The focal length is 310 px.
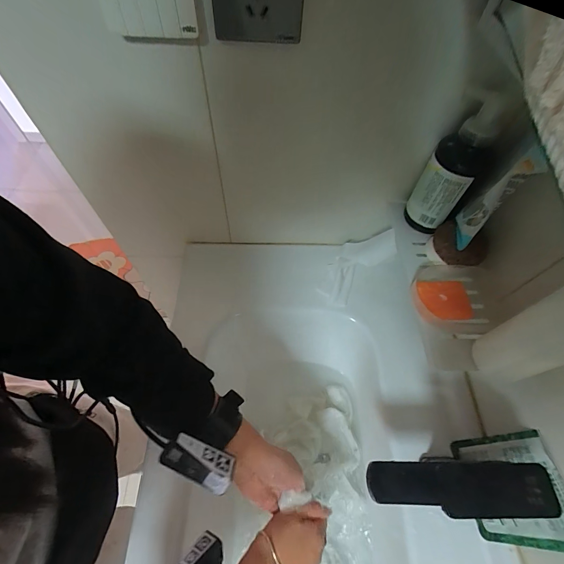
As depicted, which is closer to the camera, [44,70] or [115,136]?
[44,70]

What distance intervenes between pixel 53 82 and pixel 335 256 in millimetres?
469

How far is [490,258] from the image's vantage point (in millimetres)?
412

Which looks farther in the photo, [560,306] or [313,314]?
[313,314]

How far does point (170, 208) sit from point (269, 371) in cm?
34.5

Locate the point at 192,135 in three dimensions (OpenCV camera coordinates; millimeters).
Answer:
(-116, -190, 395)

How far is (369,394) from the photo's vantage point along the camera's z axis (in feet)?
1.807

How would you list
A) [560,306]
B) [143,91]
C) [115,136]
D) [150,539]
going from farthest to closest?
[115,136], [150,539], [143,91], [560,306]

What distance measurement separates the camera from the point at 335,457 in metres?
0.522

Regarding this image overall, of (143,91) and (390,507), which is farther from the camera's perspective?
(390,507)

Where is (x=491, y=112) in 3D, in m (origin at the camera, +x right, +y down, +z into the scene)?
(0.242, -0.195, 0.353)

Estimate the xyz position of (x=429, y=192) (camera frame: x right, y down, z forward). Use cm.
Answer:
(20.6, -12.4, 42.6)

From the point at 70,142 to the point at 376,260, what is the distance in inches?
20.43

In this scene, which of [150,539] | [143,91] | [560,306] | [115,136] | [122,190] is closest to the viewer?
[560,306]

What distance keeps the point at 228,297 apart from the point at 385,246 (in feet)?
0.935

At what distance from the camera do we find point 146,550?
1.253 ft

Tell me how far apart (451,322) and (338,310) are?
19.5cm

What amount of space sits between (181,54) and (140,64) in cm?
4.9

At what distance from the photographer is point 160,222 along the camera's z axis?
0.582 m

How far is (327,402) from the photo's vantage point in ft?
1.857

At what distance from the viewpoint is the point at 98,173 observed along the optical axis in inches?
19.96

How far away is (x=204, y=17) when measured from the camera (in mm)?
273

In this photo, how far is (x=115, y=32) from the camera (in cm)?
29.1
